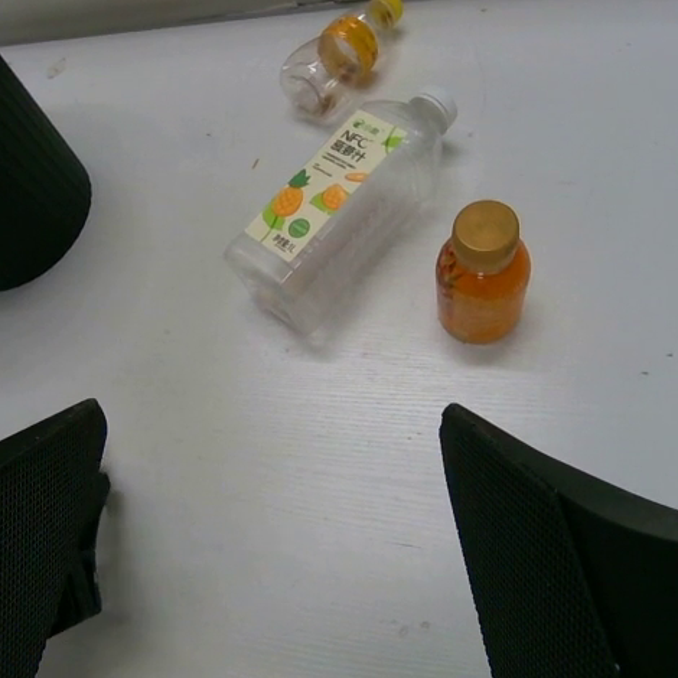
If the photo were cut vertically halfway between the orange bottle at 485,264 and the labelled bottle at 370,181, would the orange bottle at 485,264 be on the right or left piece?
right
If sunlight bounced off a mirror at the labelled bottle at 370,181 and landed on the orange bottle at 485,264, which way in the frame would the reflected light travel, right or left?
right
